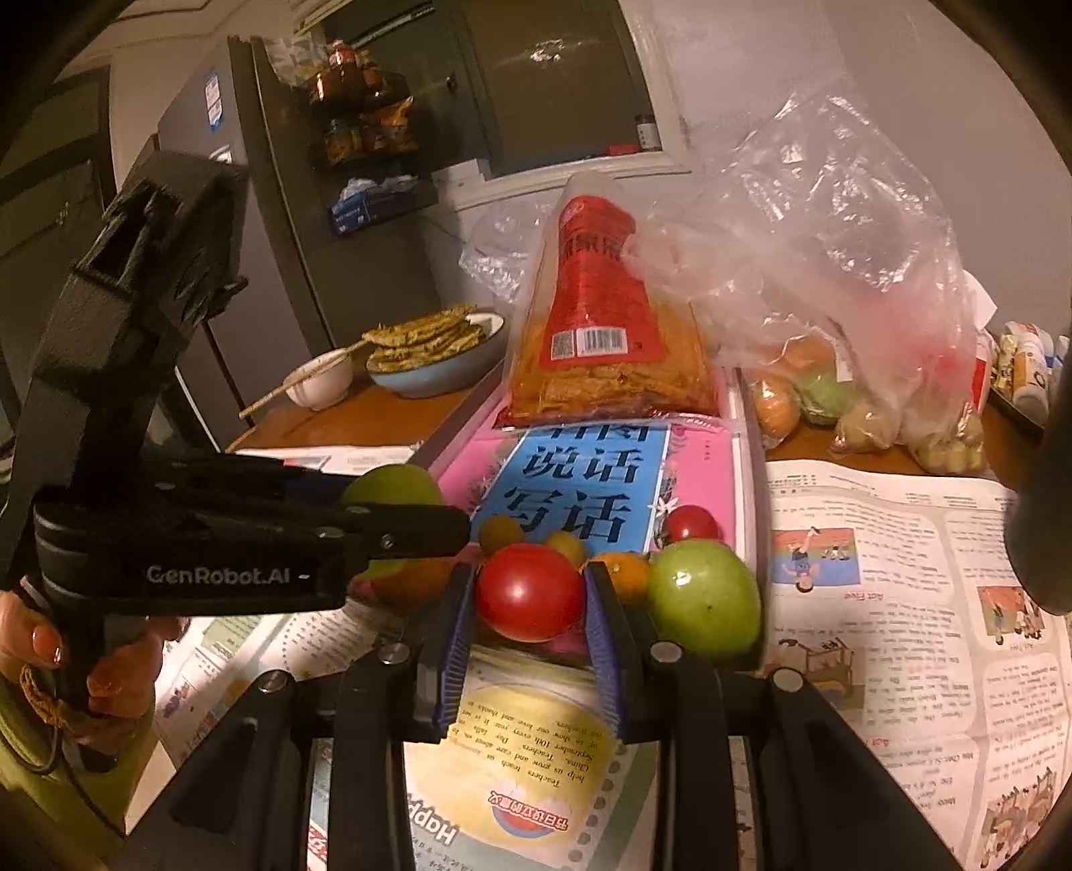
After turning the printed photo 180 degrees, which side of the red tomato near (530,593) is the green fruit near (701,591) on, right or left?

left

If you average the pixel positions of the red tomato near (530,593) and the green fruit near (701,591), is the result to the left or right of the red tomato near (530,593)?

right

